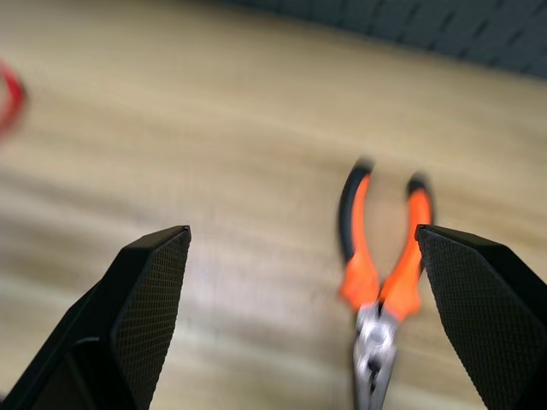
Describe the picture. A blurry view past two black gripper fingers shows pliers with orange and black handles on a wood-grain surface, with part of a red object at the left edge and a dark grey patterned area at the top.
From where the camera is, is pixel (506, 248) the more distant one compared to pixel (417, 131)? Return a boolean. False
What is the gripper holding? Nothing, it's open and empty.
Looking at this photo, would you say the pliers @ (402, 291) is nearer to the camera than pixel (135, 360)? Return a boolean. False
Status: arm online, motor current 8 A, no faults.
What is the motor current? 8 A
